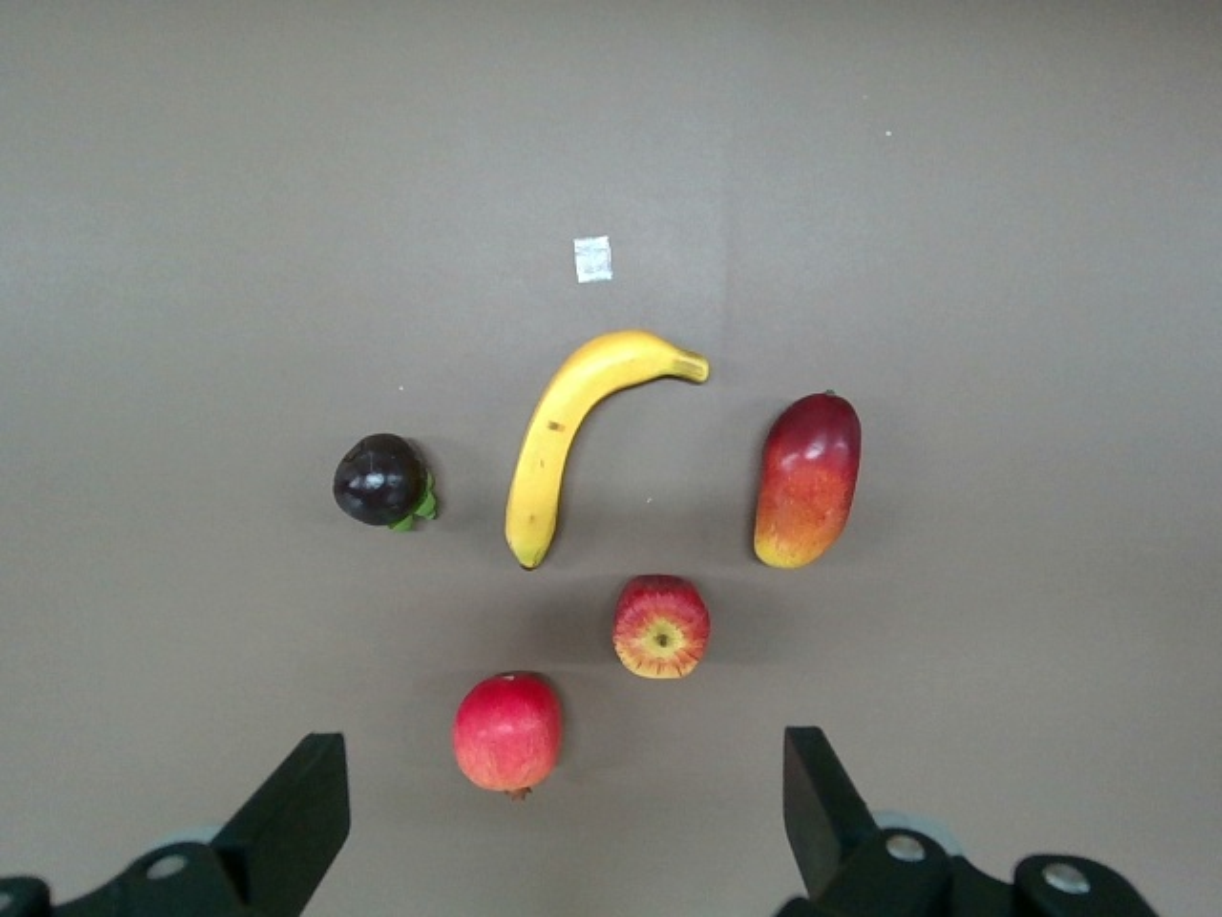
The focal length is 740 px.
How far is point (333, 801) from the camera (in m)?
0.14
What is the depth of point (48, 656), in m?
0.56
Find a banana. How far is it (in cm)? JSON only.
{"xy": [617, 362], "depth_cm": 49.1}
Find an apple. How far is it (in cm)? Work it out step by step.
Position in the image: (659, 631)
Opposite edges: (613, 626), (709, 626)
Size in the image = 709 - 613 = 96 px
Actual size ≈ 6.3 cm
Distance from the camera = focal length * actual size / size in the image = 740 * 6.3 / 96 = 48.6 cm
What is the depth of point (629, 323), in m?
0.52
